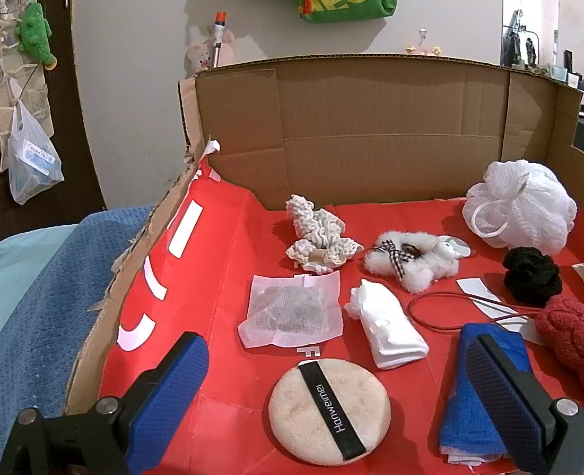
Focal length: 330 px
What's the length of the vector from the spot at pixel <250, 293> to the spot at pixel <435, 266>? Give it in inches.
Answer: ~4.7 inches
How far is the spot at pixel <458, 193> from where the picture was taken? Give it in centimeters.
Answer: ~29.2 centimeters
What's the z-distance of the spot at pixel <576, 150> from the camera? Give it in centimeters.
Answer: ~21.7 centimeters
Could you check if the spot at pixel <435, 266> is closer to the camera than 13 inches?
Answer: yes
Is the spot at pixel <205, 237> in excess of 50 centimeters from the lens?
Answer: no
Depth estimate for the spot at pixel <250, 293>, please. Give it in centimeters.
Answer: ~20.5 centimeters
